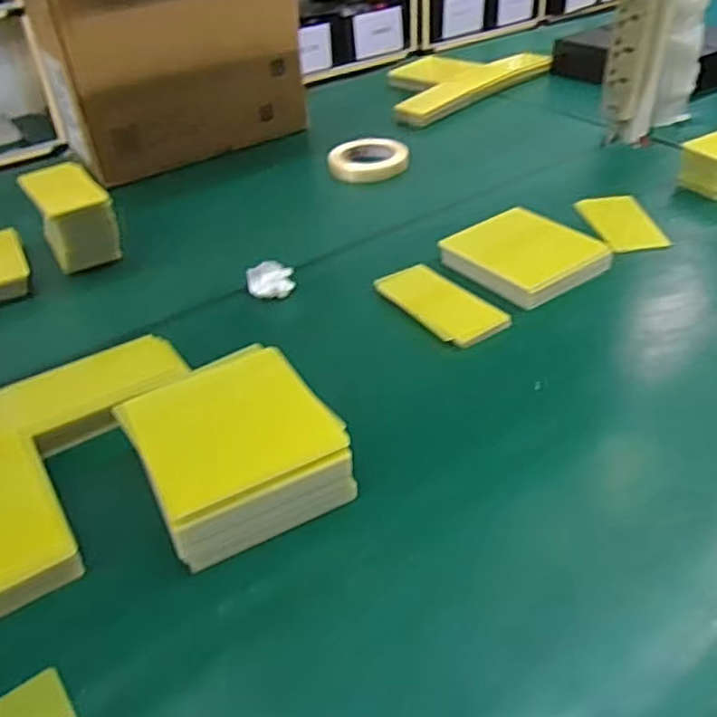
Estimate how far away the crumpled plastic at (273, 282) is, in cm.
79.4
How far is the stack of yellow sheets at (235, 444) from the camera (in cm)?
54.3
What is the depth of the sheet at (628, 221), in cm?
86.6
